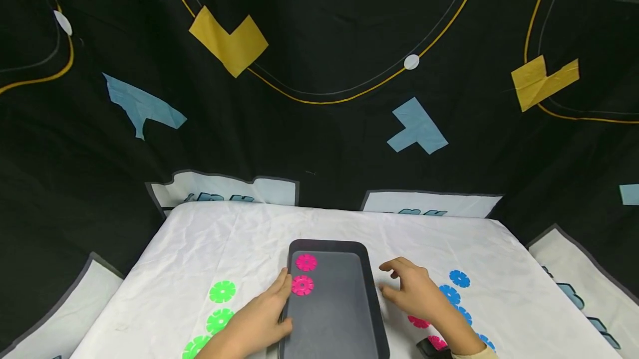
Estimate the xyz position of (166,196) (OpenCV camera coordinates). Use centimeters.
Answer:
(-41.1, 5.0, 62.6)

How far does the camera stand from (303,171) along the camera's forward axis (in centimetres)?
62.5

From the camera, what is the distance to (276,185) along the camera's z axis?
670 mm

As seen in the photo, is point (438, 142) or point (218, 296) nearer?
point (218, 296)

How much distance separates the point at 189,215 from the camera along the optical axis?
64.2 cm

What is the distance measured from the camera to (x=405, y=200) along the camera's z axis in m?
0.725

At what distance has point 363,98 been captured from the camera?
48.1 cm

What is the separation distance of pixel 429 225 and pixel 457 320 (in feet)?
1.272

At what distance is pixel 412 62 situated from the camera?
44.8 centimetres

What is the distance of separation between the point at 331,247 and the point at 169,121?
1.567ft

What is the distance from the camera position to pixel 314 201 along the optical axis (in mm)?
703

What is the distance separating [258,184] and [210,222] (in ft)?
0.536

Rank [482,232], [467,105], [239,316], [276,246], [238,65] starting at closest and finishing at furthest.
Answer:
[239,316], [238,65], [467,105], [276,246], [482,232]

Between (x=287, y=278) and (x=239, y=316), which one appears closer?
(x=239, y=316)

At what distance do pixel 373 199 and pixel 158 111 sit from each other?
562 mm

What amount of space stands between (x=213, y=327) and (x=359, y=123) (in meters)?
0.513

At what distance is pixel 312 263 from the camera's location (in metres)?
0.561

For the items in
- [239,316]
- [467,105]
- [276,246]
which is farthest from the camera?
[276,246]

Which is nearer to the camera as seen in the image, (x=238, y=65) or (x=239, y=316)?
(x=239, y=316)

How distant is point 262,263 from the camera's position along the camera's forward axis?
0.553m

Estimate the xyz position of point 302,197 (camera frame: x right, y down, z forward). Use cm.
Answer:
(-6.8, 6.2, 70.0)

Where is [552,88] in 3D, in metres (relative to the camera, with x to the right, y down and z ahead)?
(0.455, -0.203, 0.488)

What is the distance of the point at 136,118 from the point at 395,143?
1.725ft
